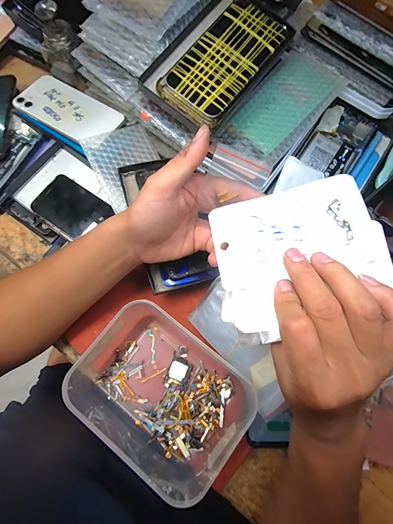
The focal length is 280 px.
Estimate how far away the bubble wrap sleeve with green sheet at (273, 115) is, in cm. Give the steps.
Edge pixels: (321, 64), (241, 153)
True size ≈ 15.0 cm
Size in pixels = √((321 − 241)² + (153 − 64)²) = 120 px
Distance = focal length × true size ÷ size in pixels = 280 × 15.0 ÷ 120 = 35.0 cm
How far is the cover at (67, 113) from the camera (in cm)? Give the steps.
Edge pixels: (28, 86), (111, 131)
True size ≈ 13.5 cm
Size in pixels = √((111 − 28)² + (131 − 86)²) = 94 px
Distance = focal length × true size ÷ size in pixels = 280 × 13.5 ÷ 94 = 40.2 cm
